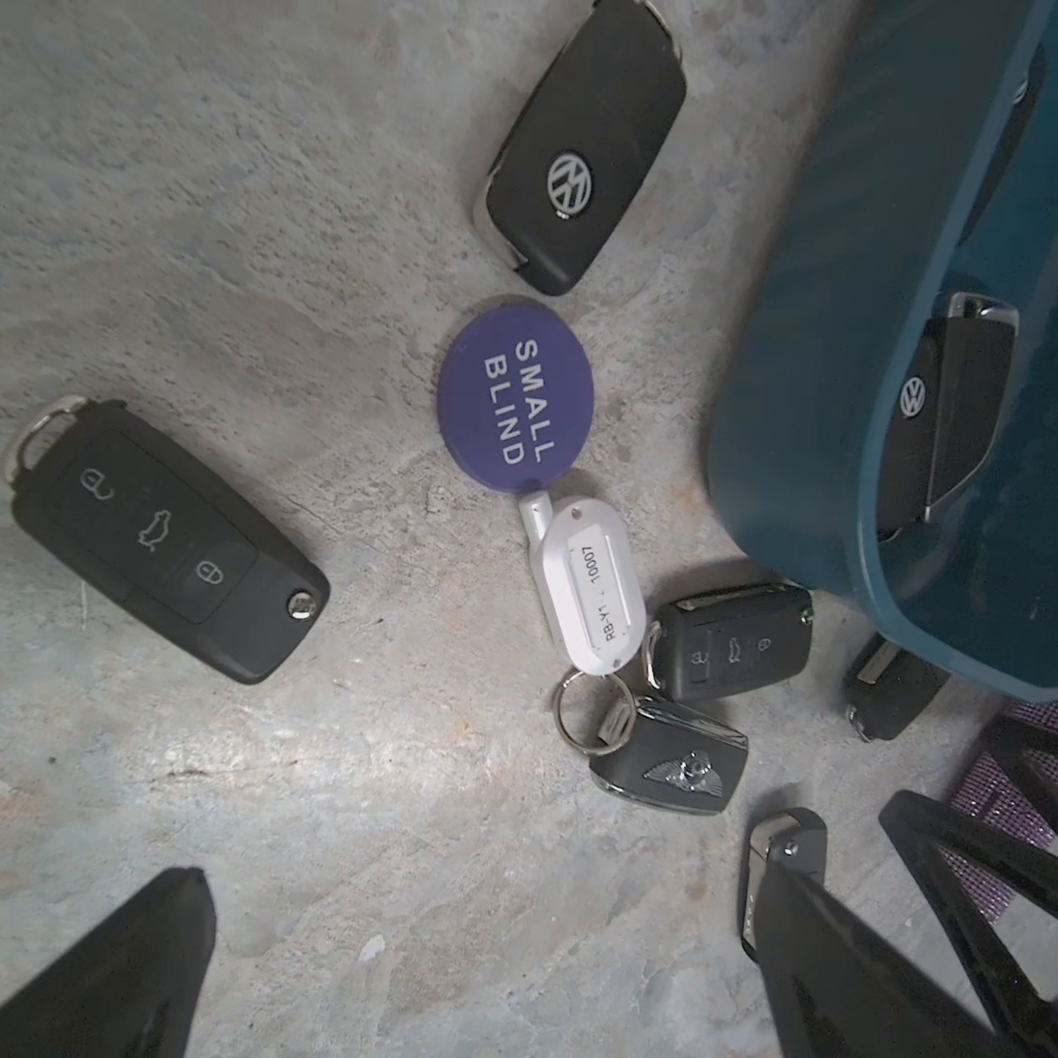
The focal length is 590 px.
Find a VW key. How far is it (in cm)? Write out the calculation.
Pixel: (581, 148)
Endpoints: (524, 106), (645, 177)
Size in the image = sqrt((645 - 524)^2 + (177 - 106)^2) = 140 px
Physical size ≈ 3.4 cm
Depth = focal length * physical size / size in the image = 590 * 3.4 / 140 = 14.3 cm
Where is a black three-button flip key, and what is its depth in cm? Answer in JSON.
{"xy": [171, 540], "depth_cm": 12.5}
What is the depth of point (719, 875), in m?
0.245
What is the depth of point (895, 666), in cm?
24.6
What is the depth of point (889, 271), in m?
0.138
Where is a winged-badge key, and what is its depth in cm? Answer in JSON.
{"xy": [676, 772], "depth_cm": 19.6}
